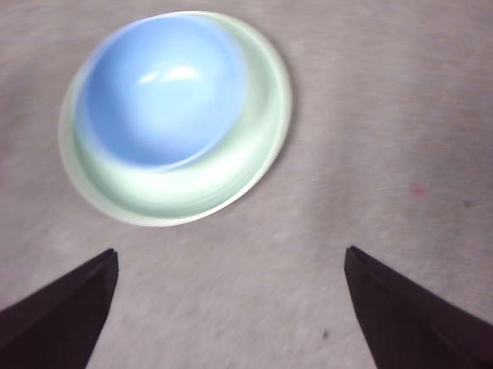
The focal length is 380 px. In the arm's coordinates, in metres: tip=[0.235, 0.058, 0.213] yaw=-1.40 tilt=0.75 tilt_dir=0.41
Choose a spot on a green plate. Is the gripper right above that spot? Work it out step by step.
Green plate: at (183, 195)
Where the gripper would land: (282, 289)
Error right in the image ≈ -0.082 m
Error up in the image ≈ 0.077 m
Image right, in the arm's axes = (cos(yaw), sin(yaw)) = (cos(-1.40), sin(-1.40)) = (0.170, -0.985)
Image up, in the arm's axes = (-sin(yaw), cos(yaw)) = (0.985, 0.170)
Move = error right · image right + error up · image up = -0.082 · (0.170, -0.985) + 0.077 · (0.985, 0.170) = (0.062, 0.094) m
Goal = tip + move = (0.235, 0.058) + (0.062, 0.094) = (0.297, 0.152) m
Distance to move = √(0.062² + 0.094²) = 0.113 m
Lined up (within 0.02 m)? 0.113 ≥ 0.02, so no
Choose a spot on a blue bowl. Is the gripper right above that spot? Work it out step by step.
Blue bowl: at (162, 95)
Where the gripper would land: (282, 289)
Error right in the image ≈ -0.107 m
Error up in the image ≈ 0.178 m
Image right, in the arm's axes = (cos(yaw), sin(yaw)) = (cos(-1.40), sin(-1.40)) = (0.170, -0.985)
Image up, in the arm's axes = (-sin(yaw), cos(yaw)) = (0.985, 0.170)
Move = error right · image right + error up · image up = -0.107 · (0.170, -0.985) + 0.178 · (0.985, 0.170) = (0.157, 0.136) m
Goal = tip + move = (0.235, 0.058) + (0.157, 0.136) = (0.392, 0.194) m
Distance to move = √(0.157² + 0.136²) = 0.208 m
Lined up (within 0.02 m)? 0.208 ≥ 0.02, so no
